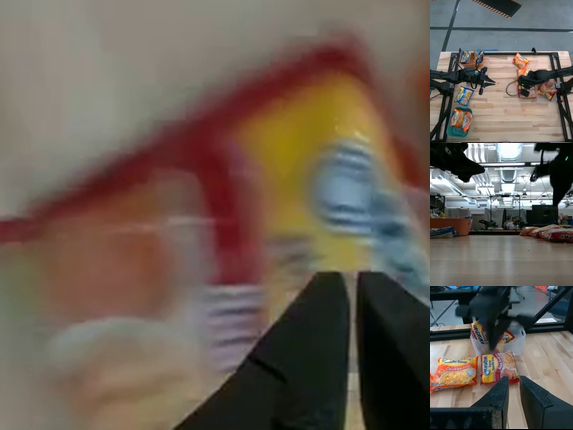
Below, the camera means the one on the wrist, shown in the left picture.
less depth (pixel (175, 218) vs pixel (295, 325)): Pixel (295, 325)
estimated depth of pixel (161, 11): 0.203 m
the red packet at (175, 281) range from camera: 0.177 m
